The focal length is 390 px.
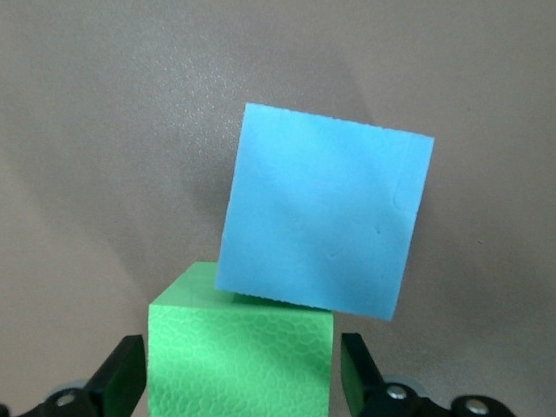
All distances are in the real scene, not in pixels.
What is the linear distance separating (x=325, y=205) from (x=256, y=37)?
3.76 inches

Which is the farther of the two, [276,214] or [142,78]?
[142,78]

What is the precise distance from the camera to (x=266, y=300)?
0.437ft

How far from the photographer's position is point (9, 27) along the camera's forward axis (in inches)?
6.99

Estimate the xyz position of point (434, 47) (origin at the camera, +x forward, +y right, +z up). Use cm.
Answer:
(17.2, 6.9, 7.2)

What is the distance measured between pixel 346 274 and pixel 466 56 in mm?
118

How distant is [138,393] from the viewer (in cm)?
14.5

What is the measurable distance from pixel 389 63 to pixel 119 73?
0.124 metres

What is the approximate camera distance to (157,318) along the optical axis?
0.125 meters

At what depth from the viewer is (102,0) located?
175 mm

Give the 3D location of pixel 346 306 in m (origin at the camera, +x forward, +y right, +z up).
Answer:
(0.125, 0.022, -0.031)

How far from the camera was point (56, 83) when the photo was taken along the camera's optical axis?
17.9cm

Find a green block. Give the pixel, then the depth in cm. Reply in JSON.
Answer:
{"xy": [242, 382], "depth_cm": 12.6}

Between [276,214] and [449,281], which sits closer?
[276,214]

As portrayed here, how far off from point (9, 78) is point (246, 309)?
16.1 centimetres

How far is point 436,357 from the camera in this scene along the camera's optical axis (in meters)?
0.183

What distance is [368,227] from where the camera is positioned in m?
0.123
